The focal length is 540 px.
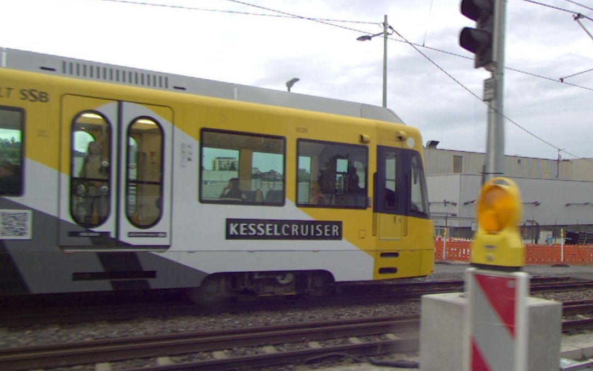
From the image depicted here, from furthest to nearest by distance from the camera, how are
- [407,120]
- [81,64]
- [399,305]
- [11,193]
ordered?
[407,120]
[399,305]
[81,64]
[11,193]

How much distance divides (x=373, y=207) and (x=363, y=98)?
6.91ft

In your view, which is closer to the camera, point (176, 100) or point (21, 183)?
point (21, 183)

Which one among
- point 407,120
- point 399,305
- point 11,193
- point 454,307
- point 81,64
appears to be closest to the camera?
point 454,307

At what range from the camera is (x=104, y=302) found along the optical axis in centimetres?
884

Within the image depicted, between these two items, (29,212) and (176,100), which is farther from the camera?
(176,100)

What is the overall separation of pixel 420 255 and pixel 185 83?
5.48 meters

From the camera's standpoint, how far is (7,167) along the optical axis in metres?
7.96

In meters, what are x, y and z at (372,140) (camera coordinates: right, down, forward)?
(1.46, -0.83, 10.33)

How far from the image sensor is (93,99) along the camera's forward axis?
331 inches

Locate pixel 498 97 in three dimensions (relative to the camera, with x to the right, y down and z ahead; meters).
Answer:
(1.67, -0.70, 4.32)

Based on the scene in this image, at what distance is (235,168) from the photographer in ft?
38.4

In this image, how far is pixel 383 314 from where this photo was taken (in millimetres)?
8038

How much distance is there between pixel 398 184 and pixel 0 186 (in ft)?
21.5

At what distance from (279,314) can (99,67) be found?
4.54 m

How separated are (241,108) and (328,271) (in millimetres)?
3414

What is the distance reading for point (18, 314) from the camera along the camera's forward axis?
828 centimetres

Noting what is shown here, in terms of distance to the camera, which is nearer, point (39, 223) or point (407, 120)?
point (39, 223)

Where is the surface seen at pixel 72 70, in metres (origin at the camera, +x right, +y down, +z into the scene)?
(-3.17, -1.56, 8.36)

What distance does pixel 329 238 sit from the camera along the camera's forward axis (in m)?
9.86

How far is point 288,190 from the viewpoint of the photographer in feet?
31.4

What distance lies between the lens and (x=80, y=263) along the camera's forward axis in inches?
341

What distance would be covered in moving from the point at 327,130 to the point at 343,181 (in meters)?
1.46
